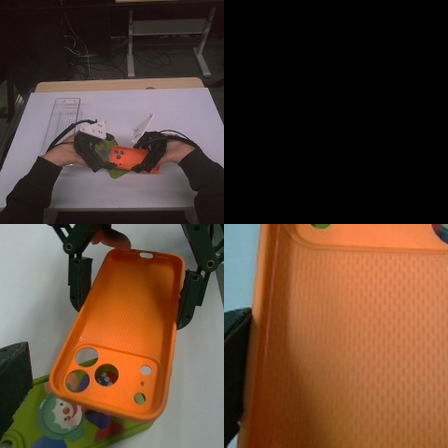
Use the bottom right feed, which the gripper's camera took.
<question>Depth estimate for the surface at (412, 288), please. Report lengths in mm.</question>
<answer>About 94 mm from the camera.</answer>
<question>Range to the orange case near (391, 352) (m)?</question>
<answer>0.091 m from the camera.</answer>
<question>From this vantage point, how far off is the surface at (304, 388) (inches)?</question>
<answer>Depth: 3.5 in.</answer>
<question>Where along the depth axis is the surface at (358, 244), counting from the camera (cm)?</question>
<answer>That's 9.7 cm.</answer>
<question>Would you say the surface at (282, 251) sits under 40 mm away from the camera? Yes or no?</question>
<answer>no</answer>
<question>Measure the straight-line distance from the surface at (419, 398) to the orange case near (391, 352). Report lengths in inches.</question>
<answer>0.5 in or so.</answer>
